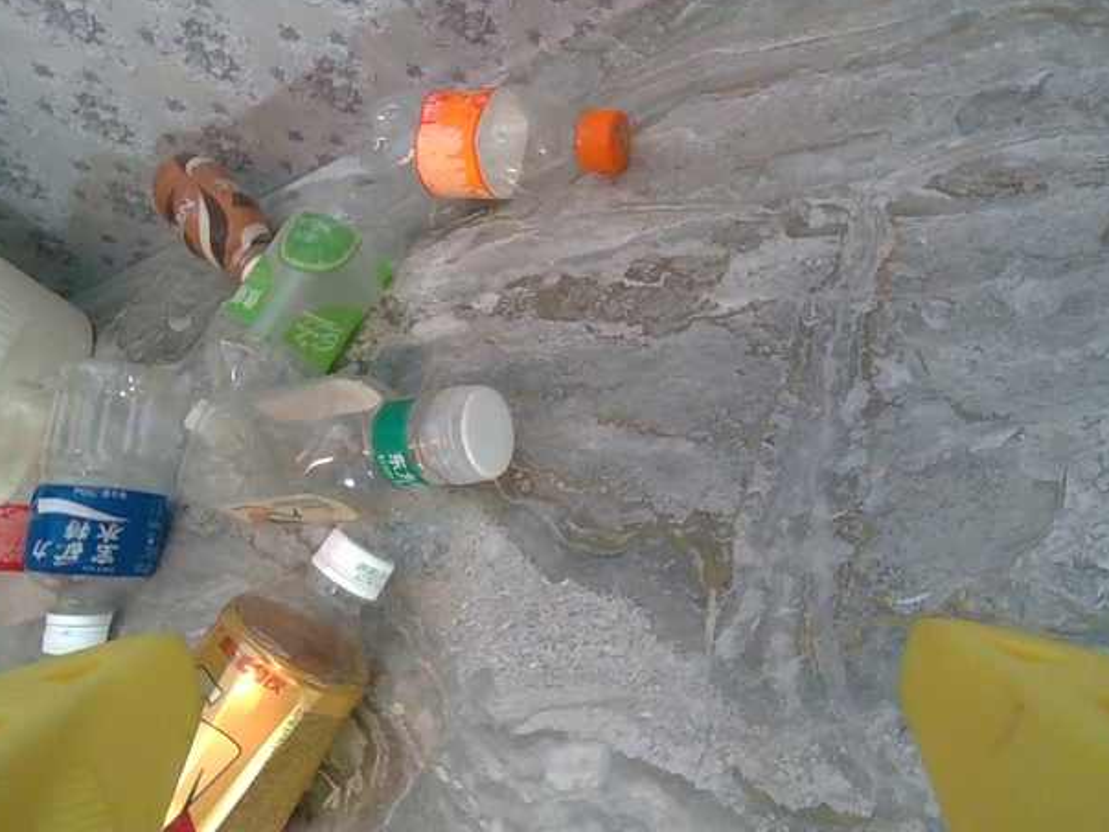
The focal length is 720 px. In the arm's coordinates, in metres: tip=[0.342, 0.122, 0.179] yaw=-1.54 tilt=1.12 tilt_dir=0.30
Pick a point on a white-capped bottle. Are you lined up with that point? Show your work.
White-capped bottle: at (420, 437)
Going straight down, the gripper lands at: (819, 782)
Gap right in the image ≈ -0.116 m
Gap up in the image ≈ 0.127 m
Image right, in the arm's axes = (cos(yaw), sin(yaw)) = (cos(-1.54), sin(-1.54)) = (0.031, -1.000)
Image up, in the arm's axes = (-sin(yaw), cos(yaw)) = (1.000, 0.031)
Move = gap right × image right + gap up × image up = -0.116 × (0.031, -1.000) + 0.127 × (1.000, 0.031) = (0.123, 0.120) m
Target = tip + move = (0.342, 0.122) + (0.123, 0.120) = (0.465, 0.242) m
Length of the move = √(0.123² + 0.120²) = 0.172 m
Lined up (within 0.02 m)? 0.172 ≥ 0.02, so no
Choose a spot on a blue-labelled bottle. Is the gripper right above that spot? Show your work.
Blue-labelled bottle: at (94, 529)
Going straight down, the gripper lands at: (819, 782)
Gap right in the image ≈ -0.333 m
Gap up in the image ≈ 0.135 m
Image right, in the arm's axes = (cos(yaw), sin(yaw)) = (cos(-1.54), sin(-1.54)) = (0.031, -1.000)
Image up, in the arm's axes = (-sin(yaw), cos(yaw)) = (1.000, 0.031)
Move = gap right × image right + gap up × image up = -0.333 × (0.031, -1.000) + 0.135 × (1.000, 0.031) = (0.125, 0.337) m
Target = tip + move = (0.342, 0.122) + (0.125, 0.337) = (0.467, 0.459) m
Length of the move = √(0.125² + 0.337²) = 0.359 m
Lined up (within 0.02 m)? 0.359 ≥ 0.02, so no
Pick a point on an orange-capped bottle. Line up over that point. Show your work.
Orange-capped bottle: at (484, 138)
Going straight down, the gripper lands at: (819, 782)
Gap right in the image ≈ -0.089 m
Gap up in the image ≈ 0.297 m
Image right, in the arm's axes = (cos(yaw), sin(yaw)) = (cos(-1.54), sin(-1.54)) = (0.031, -1.000)
Image up, in the arm's axes = (-sin(yaw), cos(yaw)) = (1.000, 0.031)
Move = gap right × image right + gap up × image up = -0.089 × (0.031, -1.000) + 0.297 × (1.000, 0.031) = (0.294, 0.098) m
Target = tip + move = (0.342, 0.122) + (0.294, 0.098) = (0.636, 0.220) m
Length of the move = √(0.294² + 0.098²) = 0.310 m
Already lined up (within 0.02 m)? 0.310 ≥ 0.02, so no
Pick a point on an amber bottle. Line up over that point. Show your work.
Amber bottle: at (263, 713)
Going straight down, the gripper lands at: (819, 782)
Gap right in the image ≈ -0.175 m
Gap up in the image ≈ 0.028 m
Image right, in the arm's axes = (cos(yaw), sin(yaw)) = (cos(-1.54), sin(-1.54)) = (0.031, -1.000)
Image up, in the arm's axes = (-sin(yaw), cos(yaw)) = (1.000, 0.031)
Move = gap right × image right + gap up × image up = -0.175 × (0.031, -1.000) + 0.028 × (1.000, 0.031) = (0.023, 0.176) m
Target = tip + move = (0.342, 0.122) + (0.023, 0.176) = (0.365, 0.298) m
Length of the move = √(0.023² + 0.176²) = 0.177 m
Already lined up (within 0.02 m)? 0.177 ≥ 0.02, so no
